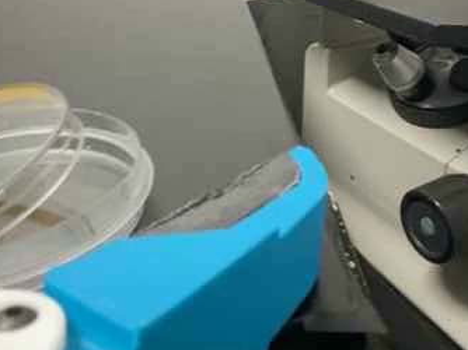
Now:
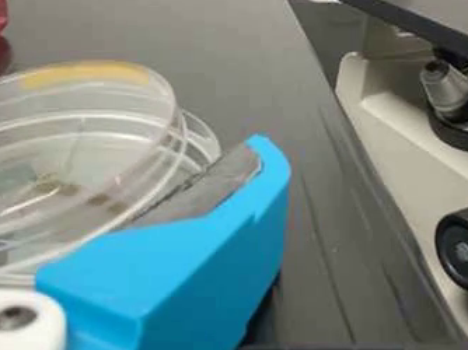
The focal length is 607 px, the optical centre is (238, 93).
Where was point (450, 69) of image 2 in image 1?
[400, 49]
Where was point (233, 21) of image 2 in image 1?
[187, 26]
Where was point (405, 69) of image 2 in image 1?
[366, 54]
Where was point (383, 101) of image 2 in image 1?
[348, 88]
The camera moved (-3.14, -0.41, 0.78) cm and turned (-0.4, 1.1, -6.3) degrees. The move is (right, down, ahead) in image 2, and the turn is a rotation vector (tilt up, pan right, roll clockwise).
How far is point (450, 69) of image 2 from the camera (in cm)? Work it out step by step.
In image 1: (400, 49)
Lens distortion: small
Corrected for the turn = (400, 49) rotated by (0.4, -1.1, 6.3) degrees = (392, 62)
Parallax in x = 392 - 450 = -58 px
Pixels from centre = 392 - 238 = 154 px
Depth = (focal length × move right - pixels from centre × move ahead) / parallax = (607 × (-3.14) - 154 × 0.78) / (-58) = (-1905.98 - 120.12) / (-58) = -2026.1 / (-58) = 34.9 cm
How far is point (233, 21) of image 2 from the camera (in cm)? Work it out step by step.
In image 1: (187, 26)
Lens distortion: small
Corrected for the turn = (187, 26) rotated by (0.4, -1.1, 6.3) degrees = (183, 16)
Parallax in x = 183 - 233 = -50 px
Pixels from centre = 183 - 238 = -55 px
Depth = (focal length × move right - pixels from centre × move ahead) / parallax = (607 × (-3.14) - (-55) × 0.78) / (-50) = (-1905.98 - (-42.9)) / (-50) = -1863.08 / (-50) = 37.3 cm
